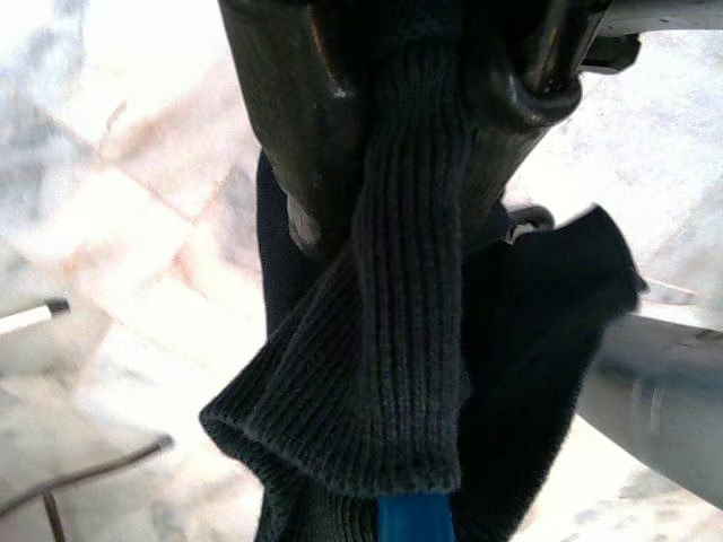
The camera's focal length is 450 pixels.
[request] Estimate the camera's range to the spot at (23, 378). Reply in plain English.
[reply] It's roughly 35.3 inches from the lens.
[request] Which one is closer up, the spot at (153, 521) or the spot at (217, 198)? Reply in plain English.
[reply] I'd say the spot at (217, 198).
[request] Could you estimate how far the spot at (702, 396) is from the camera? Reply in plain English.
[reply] I'd say 8.9 inches.
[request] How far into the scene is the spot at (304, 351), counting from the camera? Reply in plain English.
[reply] About 2.5 inches from the camera.
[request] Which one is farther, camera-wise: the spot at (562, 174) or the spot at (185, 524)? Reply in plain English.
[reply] the spot at (185, 524)
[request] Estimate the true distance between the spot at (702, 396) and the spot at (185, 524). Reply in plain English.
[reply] I'd say 43.6 inches.
